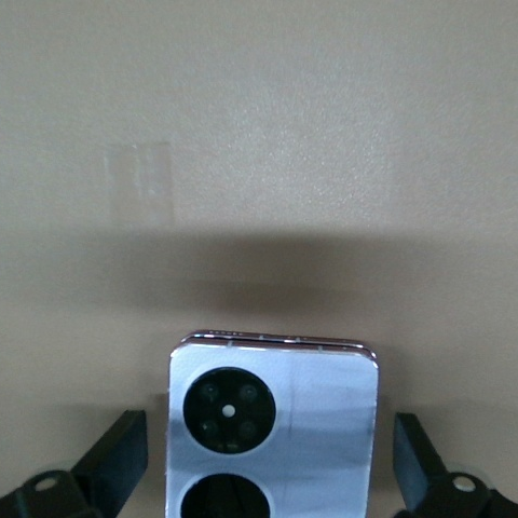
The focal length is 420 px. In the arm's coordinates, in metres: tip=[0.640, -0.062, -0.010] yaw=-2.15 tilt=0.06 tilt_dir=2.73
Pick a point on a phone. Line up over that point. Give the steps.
Phone: at (304, 420)
Going straight down, the gripper lands at: (271, 421)
Gap right in the picture ≈ 0.013 m
Gap up in the picture ≈ 0.012 m
Picture right, in the arm's axes = (cos(yaw), sin(yaw)) = (cos(-2.15), sin(-2.15)) = (-0.547, -0.837)
Picture up, in the arm's axes = (-sin(yaw), cos(yaw)) = (0.837, -0.547)
Move = gap right × picture right + gap up × picture up = 0.013 × (-0.547, -0.837) + 0.012 × (0.837, -0.547) = (0.003, -0.017) m
Goal = tip + move = (0.640, -0.062) + (0.003, -0.017) = (0.643, -0.079) m
Length of the move = √(0.003² + (-0.017)²) = 0.017 m
Lined up before moving (within 0.02 m)? 0.017 < 0.02, so yes
